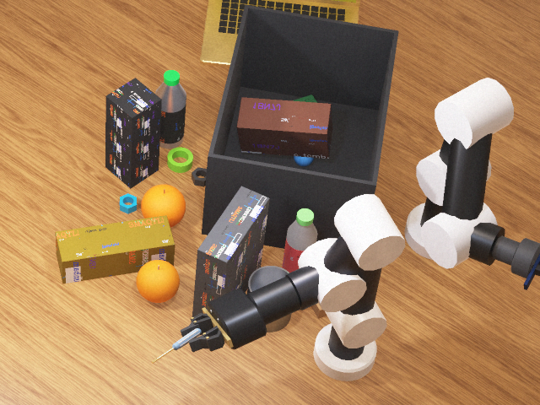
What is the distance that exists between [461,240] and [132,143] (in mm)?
638

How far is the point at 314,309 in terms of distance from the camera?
8.913 ft

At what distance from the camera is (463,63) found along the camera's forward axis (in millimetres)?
3167

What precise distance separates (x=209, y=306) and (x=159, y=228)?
337mm

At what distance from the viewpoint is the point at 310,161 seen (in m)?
2.920

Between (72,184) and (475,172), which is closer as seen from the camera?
(475,172)

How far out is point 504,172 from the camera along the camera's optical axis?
9.776 ft

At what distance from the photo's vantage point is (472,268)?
2817 mm

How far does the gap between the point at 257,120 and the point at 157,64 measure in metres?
0.346

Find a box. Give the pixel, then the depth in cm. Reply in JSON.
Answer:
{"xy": [285, 127], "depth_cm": 283.0}

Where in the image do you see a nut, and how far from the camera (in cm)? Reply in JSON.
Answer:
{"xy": [199, 173], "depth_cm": 289.9}

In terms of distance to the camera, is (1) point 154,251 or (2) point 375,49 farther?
(2) point 375,49

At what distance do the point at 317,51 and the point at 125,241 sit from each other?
56.8 centimetres

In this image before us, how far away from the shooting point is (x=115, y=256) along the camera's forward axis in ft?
8.824

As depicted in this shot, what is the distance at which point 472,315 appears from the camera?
2.748 m

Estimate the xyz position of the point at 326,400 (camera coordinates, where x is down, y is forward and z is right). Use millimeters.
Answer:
(342, 2604, 97)

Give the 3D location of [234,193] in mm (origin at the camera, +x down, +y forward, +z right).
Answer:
(-16, 2711, -65)

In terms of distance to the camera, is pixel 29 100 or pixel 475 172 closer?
pixel 475 172

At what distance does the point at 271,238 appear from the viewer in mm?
2792
